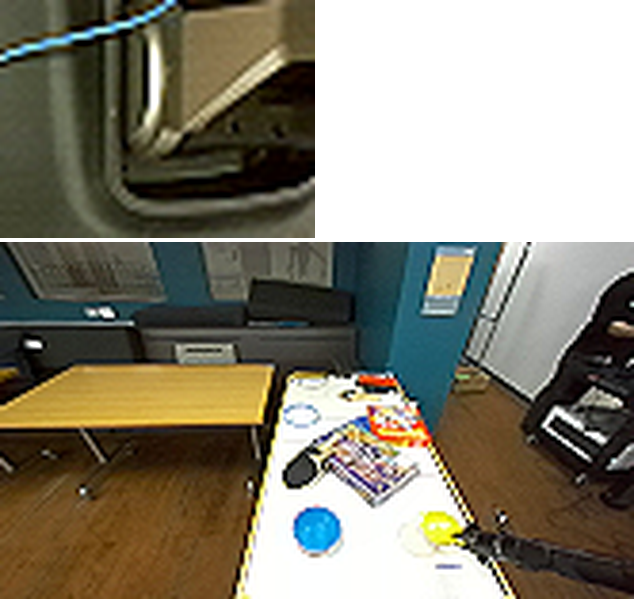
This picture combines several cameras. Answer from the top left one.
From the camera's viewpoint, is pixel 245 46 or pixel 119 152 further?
pixel 119 152

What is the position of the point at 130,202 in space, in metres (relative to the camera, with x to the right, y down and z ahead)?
(-0.022, 0.063, 0.379)

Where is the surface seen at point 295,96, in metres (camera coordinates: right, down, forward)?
(0.073, -0.012, 0.281)

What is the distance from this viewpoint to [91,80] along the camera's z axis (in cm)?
36.7

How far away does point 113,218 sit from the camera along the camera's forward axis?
0.390 metres

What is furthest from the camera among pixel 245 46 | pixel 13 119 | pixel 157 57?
pixel 13 119

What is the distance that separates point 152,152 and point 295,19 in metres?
0.147

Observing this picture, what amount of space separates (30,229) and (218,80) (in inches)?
7.24

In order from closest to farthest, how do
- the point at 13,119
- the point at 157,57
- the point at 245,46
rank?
1. the point at 245,46
2. the point at 157,57
3. the point at 13,119

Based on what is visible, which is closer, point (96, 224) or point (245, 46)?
point (245, 46)

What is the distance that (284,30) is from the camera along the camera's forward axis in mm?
257

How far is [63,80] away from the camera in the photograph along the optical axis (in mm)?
366

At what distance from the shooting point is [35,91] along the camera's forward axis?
14.31 inches

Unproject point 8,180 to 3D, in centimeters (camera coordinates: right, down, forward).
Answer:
(-11.1, 4.5, 36.0)

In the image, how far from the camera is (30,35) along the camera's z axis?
1.214 feet

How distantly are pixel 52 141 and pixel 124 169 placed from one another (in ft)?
0.291

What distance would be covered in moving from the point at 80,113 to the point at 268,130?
0.145 m

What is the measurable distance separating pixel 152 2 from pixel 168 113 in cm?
7.7

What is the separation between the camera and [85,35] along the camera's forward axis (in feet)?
1.107

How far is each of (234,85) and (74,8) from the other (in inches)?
6.06

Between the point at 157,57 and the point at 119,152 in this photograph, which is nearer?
the point at 157,57

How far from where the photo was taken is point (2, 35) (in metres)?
0.363

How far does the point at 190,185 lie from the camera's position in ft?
1.461
